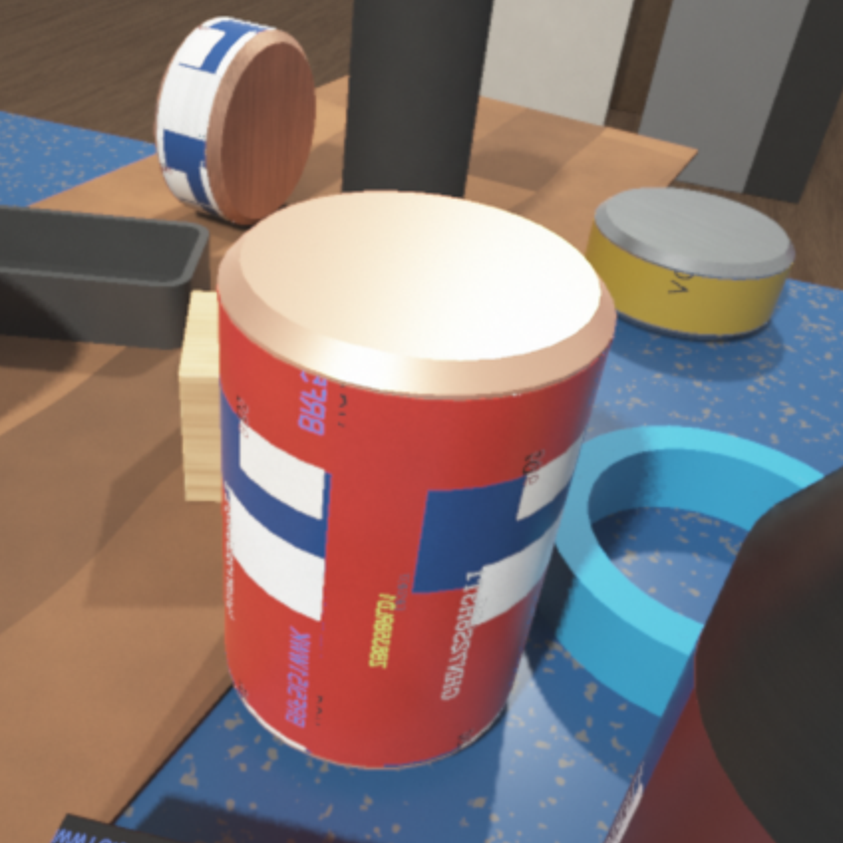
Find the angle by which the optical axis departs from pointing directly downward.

about 54 degrees

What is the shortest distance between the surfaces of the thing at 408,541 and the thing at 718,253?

about 174 mm

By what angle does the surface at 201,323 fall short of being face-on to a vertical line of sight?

about 0 degrees

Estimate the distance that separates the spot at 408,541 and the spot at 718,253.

about 263 mm

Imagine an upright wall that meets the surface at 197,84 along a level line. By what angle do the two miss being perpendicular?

about 53 degrees

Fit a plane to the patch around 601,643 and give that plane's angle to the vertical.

about 0 degrees

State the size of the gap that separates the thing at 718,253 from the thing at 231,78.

about 142 mm

